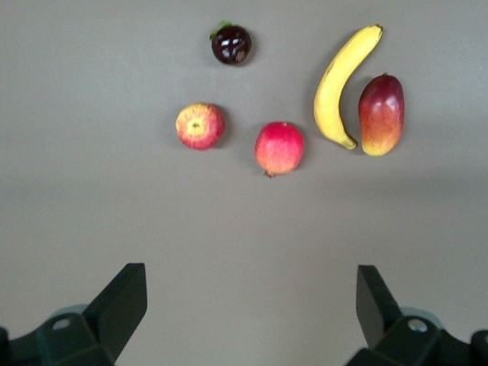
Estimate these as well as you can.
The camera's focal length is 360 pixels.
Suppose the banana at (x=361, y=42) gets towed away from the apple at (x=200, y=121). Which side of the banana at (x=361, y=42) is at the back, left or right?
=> Left
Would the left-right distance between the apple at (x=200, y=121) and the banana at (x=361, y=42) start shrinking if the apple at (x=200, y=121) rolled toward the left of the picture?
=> No
